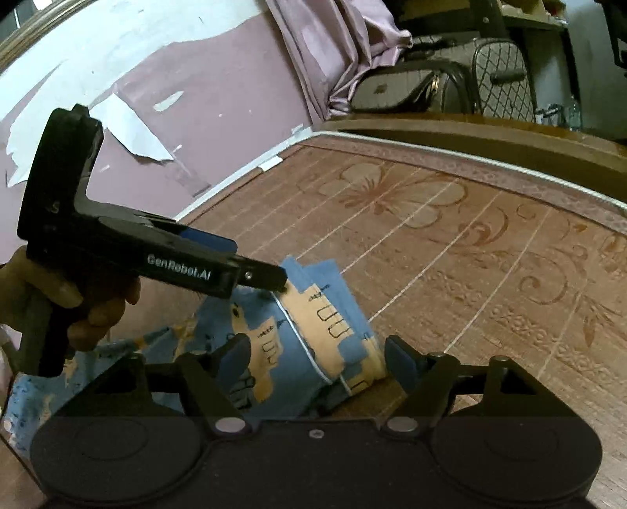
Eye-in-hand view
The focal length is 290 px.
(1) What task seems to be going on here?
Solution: Someone seems to be handling or folding a piece of cloth on the floor with hand-held grippers.
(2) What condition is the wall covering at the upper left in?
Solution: It is torn and peeling, with pale patches showing.
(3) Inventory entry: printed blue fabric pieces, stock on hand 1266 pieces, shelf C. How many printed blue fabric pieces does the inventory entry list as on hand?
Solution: 1266 pieces
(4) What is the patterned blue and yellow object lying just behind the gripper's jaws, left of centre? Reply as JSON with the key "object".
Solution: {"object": "piece of printed cloth"}
(5) In this picture, how far from the camera is the spot near (470, 282)?
Solution: 8.0 inches.
